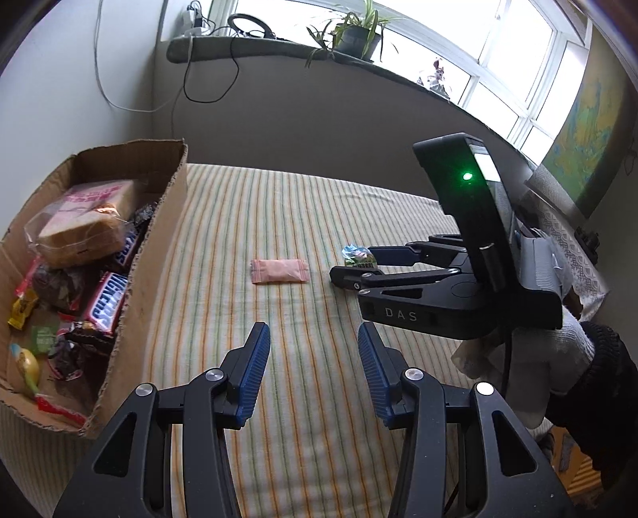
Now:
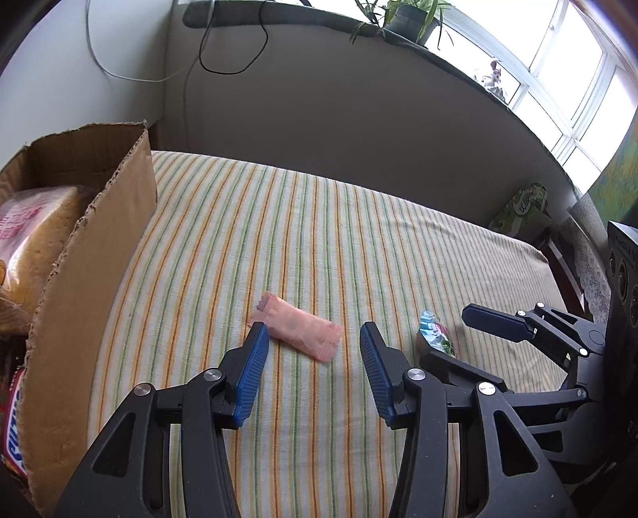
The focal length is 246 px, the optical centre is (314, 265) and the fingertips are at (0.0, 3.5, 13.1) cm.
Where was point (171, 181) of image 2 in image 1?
[193, 180]
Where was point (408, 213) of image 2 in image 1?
[355, 189]
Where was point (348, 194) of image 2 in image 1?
[310, 180]
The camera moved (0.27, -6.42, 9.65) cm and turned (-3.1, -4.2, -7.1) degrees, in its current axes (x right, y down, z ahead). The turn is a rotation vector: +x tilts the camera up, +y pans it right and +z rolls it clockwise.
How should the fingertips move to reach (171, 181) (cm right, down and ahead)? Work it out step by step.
Match in image 1: (193, 180)
Lens distortion: noticeable, but triangulation still works here
Without the rotation = (193, 180) rotated by (3.1, 4.2, 7.1) degrees = (224, 155)
Parallax in x = 224 - 171 = 53 px
Pixels from centre = 224 - 314 = -90 px
Depth = (focal length · move right - pixels from centre · move ahead) / parallax = (246 · 0.27 - (-90) · 9.65) / 53 = (66.42 - (-868.5)) / 53 = 934.92 / 53 = 17.6 cm
Right of the camera ≈ -12.2 cm
Down from the camera ≈ -7.2 cm
Offset = (right, down, depth) - fingertips = (-12.2, -7.2, 17.6) - (0.0, 3.5, 13.1) = (-12.2, -10.7, 4.5) cm
Between the fingers? no
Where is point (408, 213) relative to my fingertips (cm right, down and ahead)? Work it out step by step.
Match in image 1: (355, 189)
Lens distortion: small
Without the rotation = (355, 189) rotated by (3.1, 4.2, 7.1) degrees = (385, 180)
Parallax in y = 180 - 213 = -33 px
Pixels from centre = 180 - 265 = -85 px
Depth = (focal length · move down - pixels from centre · move ahead) / parallax = (246 · (-6.42) - (-85) · 9.65) / (-33) = (-1579.32 - (-820.25)) / (-33) = -759.07 / (-33) = 23.0 cm
Right of the camera ≈ 9.4 cm
Down from the camera ≈ -5.2 cm
Offset = (right, down, depth) - fingertips = (9.4, -5.2, 23.0) - (0.0, 3.5, 13.1) = (9.4, -8.7, 9.9) cm
Between the fingers? no
